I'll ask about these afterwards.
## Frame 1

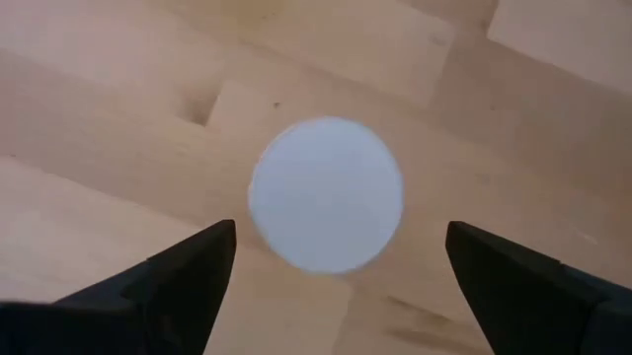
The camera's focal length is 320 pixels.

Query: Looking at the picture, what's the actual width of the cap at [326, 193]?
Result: Just about 1.7 inches.
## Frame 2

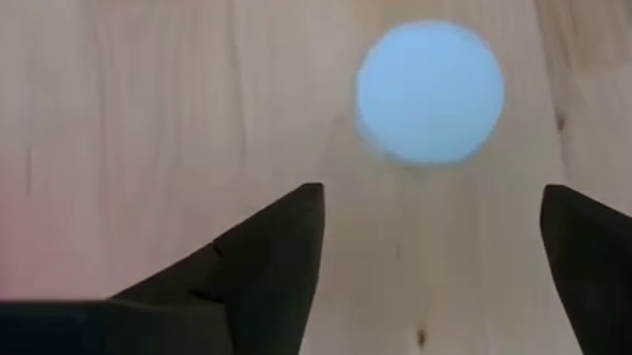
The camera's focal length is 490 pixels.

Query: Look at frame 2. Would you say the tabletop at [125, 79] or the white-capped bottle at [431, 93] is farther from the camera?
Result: That's the tabletop.
